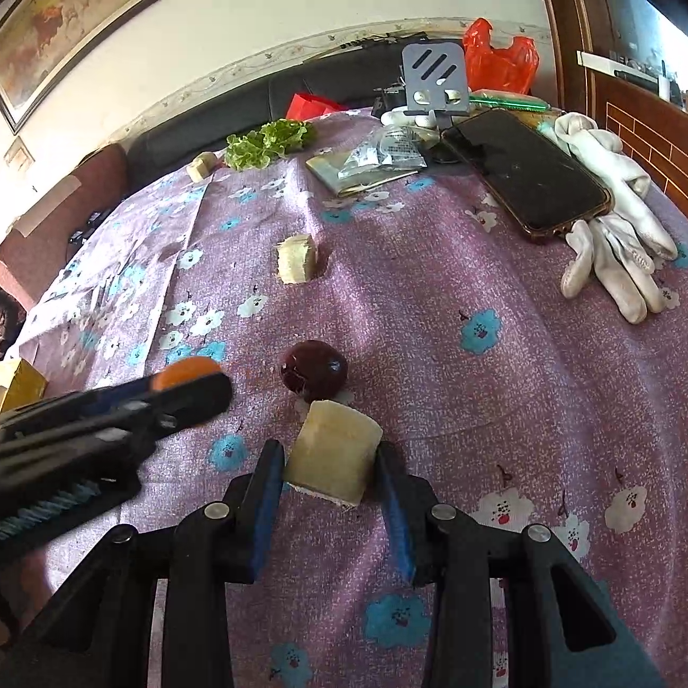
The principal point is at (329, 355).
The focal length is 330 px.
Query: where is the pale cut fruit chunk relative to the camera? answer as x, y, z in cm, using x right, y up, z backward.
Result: (0.2, -2.9, -10.0)
